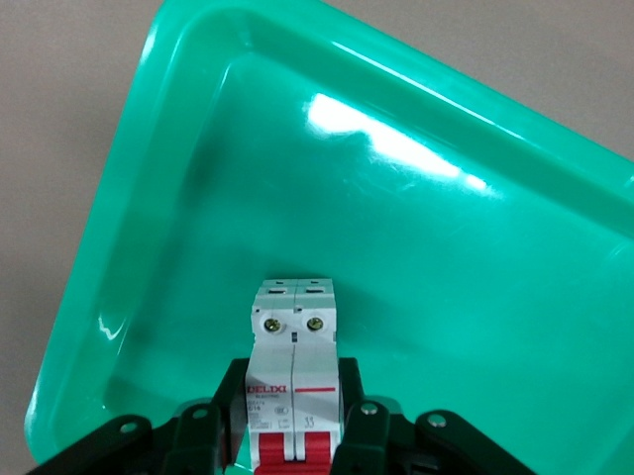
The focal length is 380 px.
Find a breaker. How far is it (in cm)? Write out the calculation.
Pixel: (293, 395)
Edge pixels: (246, 378), (338, 375)
Apparent size = √((338 − 246)² + (378 − 375)²) = 92 px
Physical size ≈ 3.4 cm
Depth = focal length × physical size ÷ apparent size = 380 × 3.4 ÷ 92 = 14.0 cm
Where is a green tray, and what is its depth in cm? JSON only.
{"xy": [291, 143], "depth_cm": 18.2}
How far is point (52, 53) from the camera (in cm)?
17.4
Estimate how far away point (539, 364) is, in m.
0.21
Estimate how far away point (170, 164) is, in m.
0.18
